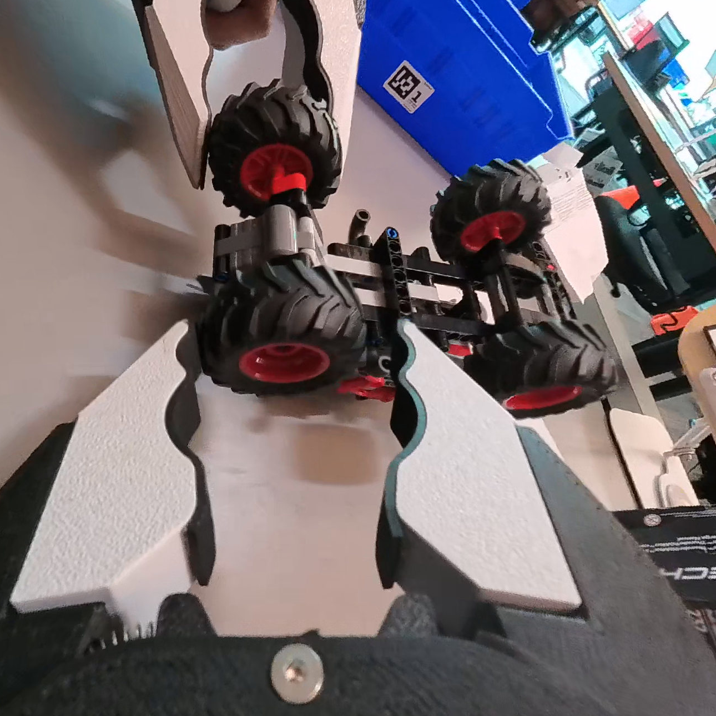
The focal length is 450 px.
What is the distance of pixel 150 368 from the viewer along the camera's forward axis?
0.100 meters

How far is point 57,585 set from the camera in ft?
0.184

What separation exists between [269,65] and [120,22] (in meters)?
0.123

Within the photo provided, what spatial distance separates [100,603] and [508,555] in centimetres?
5.9

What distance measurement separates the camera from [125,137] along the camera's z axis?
0.227 meters

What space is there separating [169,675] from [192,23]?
0.207 m

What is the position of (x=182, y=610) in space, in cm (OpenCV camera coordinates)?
(-2.3, 3.3, 5.5)

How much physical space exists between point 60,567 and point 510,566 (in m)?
0.065

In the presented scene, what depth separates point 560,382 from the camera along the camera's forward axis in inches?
7.14

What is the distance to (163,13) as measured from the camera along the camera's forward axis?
16.0 cm

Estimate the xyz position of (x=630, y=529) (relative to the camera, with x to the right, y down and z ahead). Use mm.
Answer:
(214, 138, 394)

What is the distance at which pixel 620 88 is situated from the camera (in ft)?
6.381

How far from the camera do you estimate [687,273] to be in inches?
66.69

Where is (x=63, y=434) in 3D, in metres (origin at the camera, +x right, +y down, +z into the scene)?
(-0.057, 0.015, 0.079)

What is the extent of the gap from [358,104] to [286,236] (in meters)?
0.332

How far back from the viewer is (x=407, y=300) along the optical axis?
0.672 ft

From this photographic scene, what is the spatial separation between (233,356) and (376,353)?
7.8 cm

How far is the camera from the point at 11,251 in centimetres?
16.5
